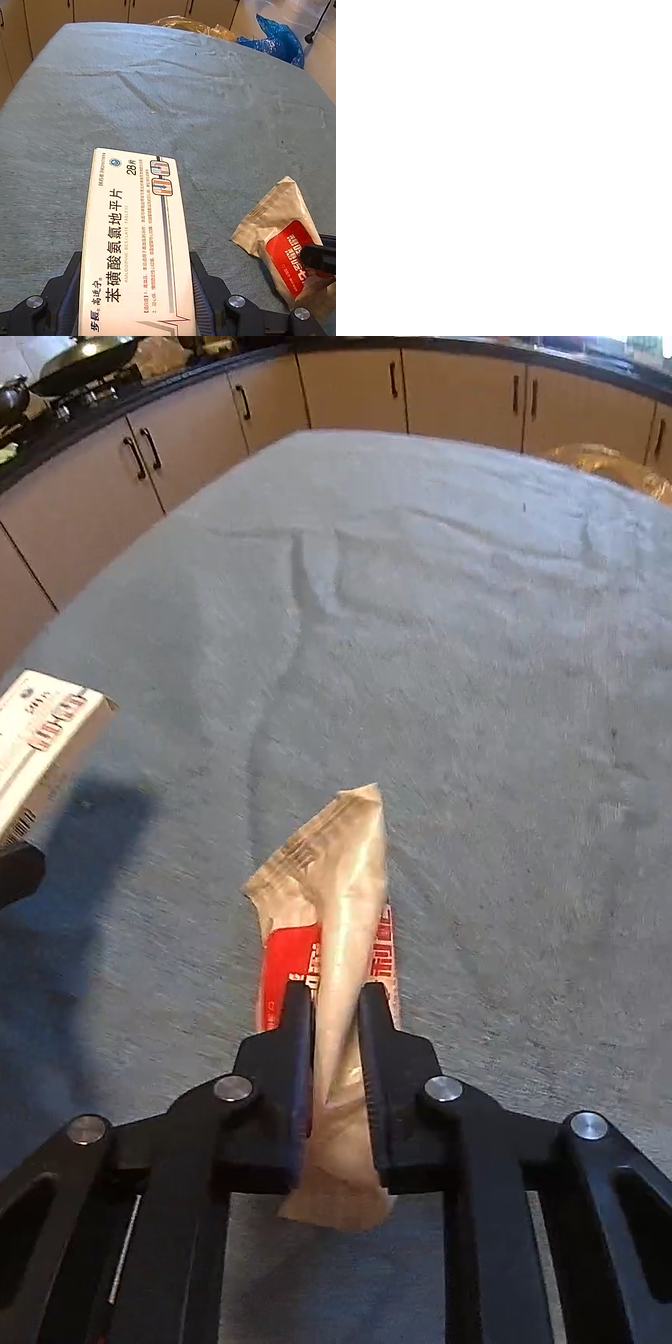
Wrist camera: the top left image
Measured point to point, the wrapper located at (x=280, y=237) and the surface at (x=7, y=131) are 29 centimeters apart.
The range from the camera to the wrapper located at (x=280, y=237) is 17 centimeters.
The distance from the camera to the yellowish bag located at (x=193, y=25) comes out to 89 centimeters.
The blue-grey table located at (x=174, y=100) sits 29 centimeters from the camera.
The photo places the surface at (x=241, y=74) at a depth of 40 centimeters.
Of the blue plastic bag located at (x=278, y=40) and the flat white medicine box located at (x=136, y=248), the more distant from the viewpoint is the blue plastic bag.
